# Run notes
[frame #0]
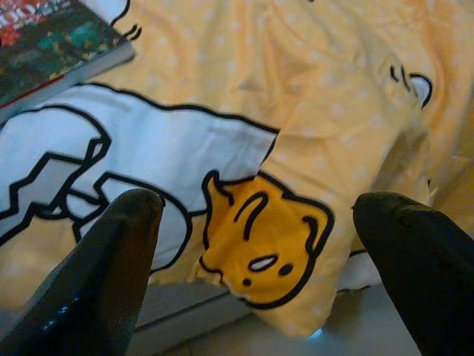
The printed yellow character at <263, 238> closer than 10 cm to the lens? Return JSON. {"result": false}
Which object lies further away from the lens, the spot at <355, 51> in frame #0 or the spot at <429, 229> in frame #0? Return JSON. {"result": "spot at <355, 51> in frame #0"}
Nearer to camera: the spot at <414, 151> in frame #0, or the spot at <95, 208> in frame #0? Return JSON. {"result": "spot at <95, 208> in frame #0"}
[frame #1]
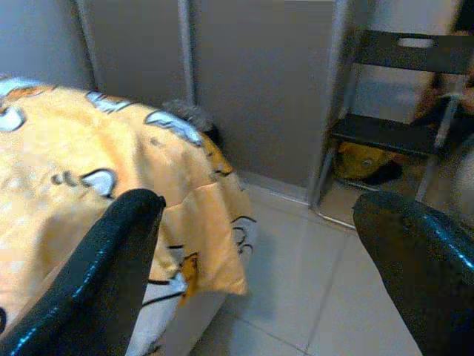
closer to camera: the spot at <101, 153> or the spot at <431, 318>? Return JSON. {"result": "spot at <431, 318>"}
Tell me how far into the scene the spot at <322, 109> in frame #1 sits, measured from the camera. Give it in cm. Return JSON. {"result_cm": 110.4}
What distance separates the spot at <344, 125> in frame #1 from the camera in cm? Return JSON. {"result_cm": 113.0}
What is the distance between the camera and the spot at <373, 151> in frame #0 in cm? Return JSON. {"result_cm": 23.0}
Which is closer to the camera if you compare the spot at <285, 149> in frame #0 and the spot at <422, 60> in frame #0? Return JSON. {"result": "spot at <285, 149> in frame #0"}
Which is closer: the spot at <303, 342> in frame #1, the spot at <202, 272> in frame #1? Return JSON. {"result": "spot at <202, 272> in frame #1"}
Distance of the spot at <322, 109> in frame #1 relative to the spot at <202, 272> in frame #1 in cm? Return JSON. {"result_cm": 77.2}
